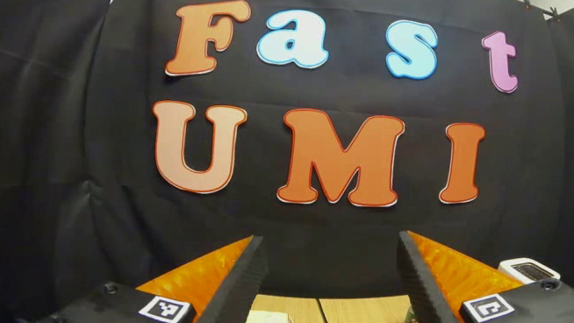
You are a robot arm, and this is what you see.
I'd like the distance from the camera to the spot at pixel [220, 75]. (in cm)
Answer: 82.2 cm
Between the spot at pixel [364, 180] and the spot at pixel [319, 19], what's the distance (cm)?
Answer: 60.2 cm
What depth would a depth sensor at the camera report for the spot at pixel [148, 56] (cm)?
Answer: 85.1 cm
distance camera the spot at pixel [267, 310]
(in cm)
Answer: 71.0 cm
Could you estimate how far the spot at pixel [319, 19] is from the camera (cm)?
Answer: 80.3 cm
